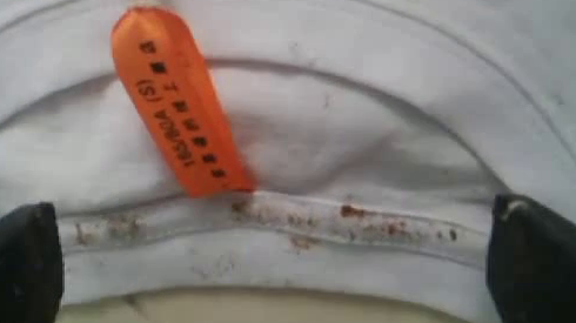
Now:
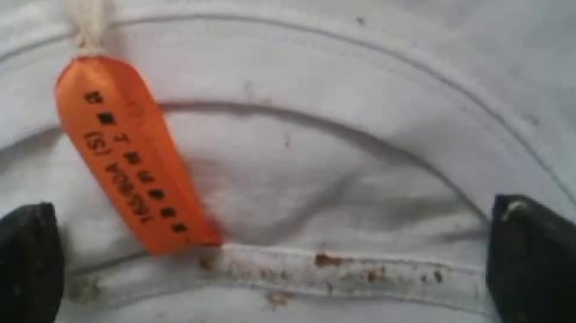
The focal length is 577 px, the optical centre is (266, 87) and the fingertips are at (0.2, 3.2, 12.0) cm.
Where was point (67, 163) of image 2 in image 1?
[117, 108]
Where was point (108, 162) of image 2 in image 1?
[157, 109]
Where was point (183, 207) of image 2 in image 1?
[223, 155]
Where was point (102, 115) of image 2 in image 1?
[155, 65]
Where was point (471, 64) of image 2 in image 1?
[507, 42]
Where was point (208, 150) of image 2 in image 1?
[250, 105]
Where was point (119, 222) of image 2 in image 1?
[162, 165]
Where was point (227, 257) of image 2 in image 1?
[258, 202]
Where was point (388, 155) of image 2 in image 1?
[420, 123]
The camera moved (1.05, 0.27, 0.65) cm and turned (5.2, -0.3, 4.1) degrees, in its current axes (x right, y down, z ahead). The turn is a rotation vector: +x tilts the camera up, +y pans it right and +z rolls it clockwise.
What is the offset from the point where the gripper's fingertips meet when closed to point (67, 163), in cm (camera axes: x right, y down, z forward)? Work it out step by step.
Match in image 1: (117, 108)
Lens distortion: small
With the camera's turn undone = (117, 108) rotated by (-5.2, 0.3, -4.1) degrees = (123, 171)
Parallax in x = 123 - 67 = 56 px
Pixels from centre = 123 - 266 = -143 px
Depth = (focal length × move right - pixels from centre × move ahead) / parallax = (577 × 1.05 - (-143) × 0.65) / 56 = (605.85 - (-92.95)) / 56 = 698.8 / 56 = 12.5 cm
Right of the camera = (x - centre x) × depth / focal length = (67 - 266) × 12.5 / 577 = -4.3 cm
Down from the camera = (y - centre y) × depth / focal length = (163 - 87) × 12.5 / 577 = 1.6 cm
Offset = (right, down, depth) - fingertips = (-4.3, 1.6, 12.5) - (0.2, 3.2, 12.0) = (-4.5, -1.6, 0.5) cm
Would the fingertips close on that exact spot? maybe
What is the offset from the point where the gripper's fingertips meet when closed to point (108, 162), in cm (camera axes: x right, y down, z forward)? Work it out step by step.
Match in image 1: (157, 109)
Lens distortion: small
With the camera's turn undone = (157, 109) rotated by (-5.2, 0.3, -4.1) degrees = (163, 169)
Parallax in x = 163 - 108 = 55 px
Pixels from centre = 163 - 266 = -103 px
Depth = (focal length × move right - pixels from centre × move ahead) / parallax = (577 × 1.05 - (-103) × 0.65) / 55 = (605.85 - (-66.95)) / 55 = 672.8 / 55 = 12.2 cm
Right of the camera = (x - centre x) × depth / focal length = (108 - 266) × 12.2 / 577 = -3.3 cm
Down from the camera = (y - centre y) × depth / focal length = (162 - 87) × 12.2 / 577 = 1.6 cm
Offset = (right, down, depth) - fingertips = (-3.3, 1.6, 12.2) - (0.2, 3.2, 12.0) = (-3.5, -1.6, 0.2) cm
Would the fingertips close on that exact spot? maybe
